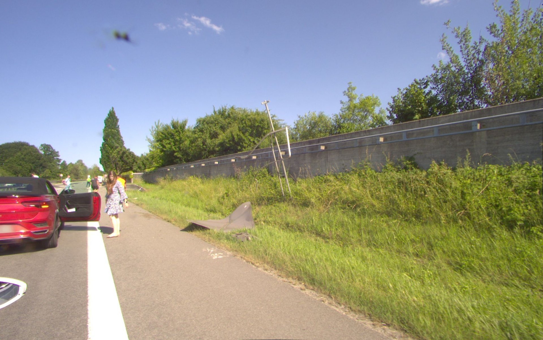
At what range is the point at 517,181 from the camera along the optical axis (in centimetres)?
532

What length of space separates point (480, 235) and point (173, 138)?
95.6 feet

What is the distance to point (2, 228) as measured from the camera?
5245mm

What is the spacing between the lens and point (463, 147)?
6.75m

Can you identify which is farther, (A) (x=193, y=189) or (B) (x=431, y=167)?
(A) (x=193, y=189)

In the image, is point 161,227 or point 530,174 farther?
point 161,227

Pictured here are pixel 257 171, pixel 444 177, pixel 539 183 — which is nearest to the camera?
pixel 539 183

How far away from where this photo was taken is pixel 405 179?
7087 millimetres

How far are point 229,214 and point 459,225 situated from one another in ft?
27.0

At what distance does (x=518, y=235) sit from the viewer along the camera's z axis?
4745mm

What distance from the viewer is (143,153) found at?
168 feet

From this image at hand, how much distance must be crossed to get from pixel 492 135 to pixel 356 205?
136 inches

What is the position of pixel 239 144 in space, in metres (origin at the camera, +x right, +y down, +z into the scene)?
(-2.23, -2.01, 19.25)

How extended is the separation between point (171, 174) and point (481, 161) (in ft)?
88.9

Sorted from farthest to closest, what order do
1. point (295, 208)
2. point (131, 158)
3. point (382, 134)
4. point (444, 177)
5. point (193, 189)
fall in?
point (131, 158) > point (193, 189) > point (295, 208) > point (382, 134) > point (444, 177)

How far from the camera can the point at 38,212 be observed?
5562 millimetres

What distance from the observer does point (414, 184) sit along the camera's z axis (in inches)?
270

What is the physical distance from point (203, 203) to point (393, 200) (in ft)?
32.5

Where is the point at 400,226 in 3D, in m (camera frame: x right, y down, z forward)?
(2.90, 1.11, 6.29)

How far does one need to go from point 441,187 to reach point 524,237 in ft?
6.01

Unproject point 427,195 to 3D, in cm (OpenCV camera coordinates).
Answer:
(355, 44, 635)

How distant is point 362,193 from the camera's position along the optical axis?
25.5 feet
